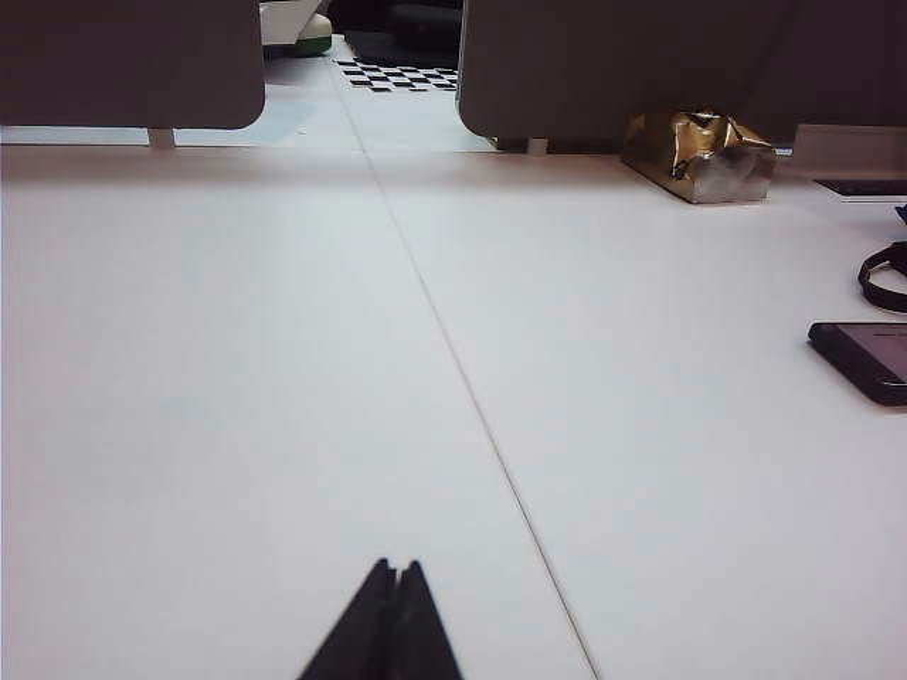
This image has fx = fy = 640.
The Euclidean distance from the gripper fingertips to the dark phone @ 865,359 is 15.9 inches.
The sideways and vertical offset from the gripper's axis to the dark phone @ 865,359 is 10.0 inches to the right and 5.5 inches down.
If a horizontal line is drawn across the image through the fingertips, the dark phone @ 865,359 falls above it.
